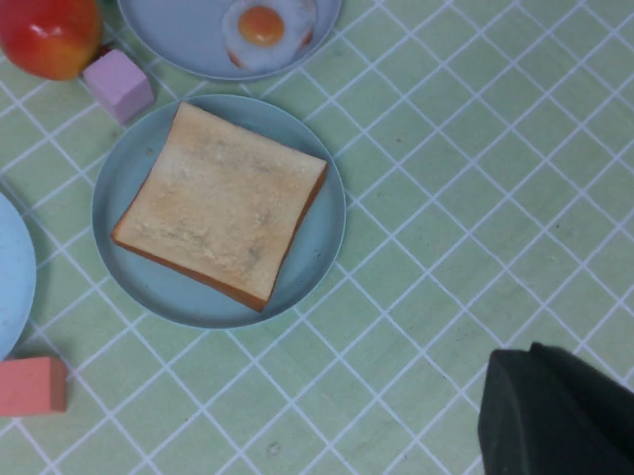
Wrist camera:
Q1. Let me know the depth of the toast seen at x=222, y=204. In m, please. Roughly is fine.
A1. 0.43 m

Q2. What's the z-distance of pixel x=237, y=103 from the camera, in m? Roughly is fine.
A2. 0.51 m

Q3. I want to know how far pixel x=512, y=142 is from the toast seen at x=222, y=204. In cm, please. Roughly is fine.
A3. 27 cm

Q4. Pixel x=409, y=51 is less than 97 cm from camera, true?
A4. yes

